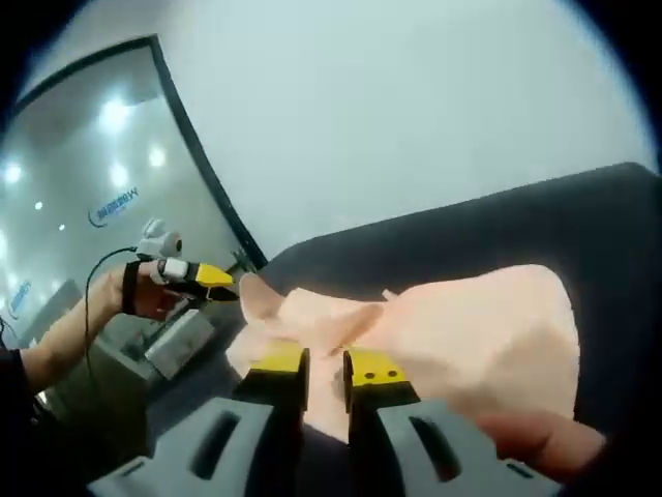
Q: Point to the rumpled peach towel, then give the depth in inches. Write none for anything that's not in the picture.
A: (465, 331), 5.8 inches
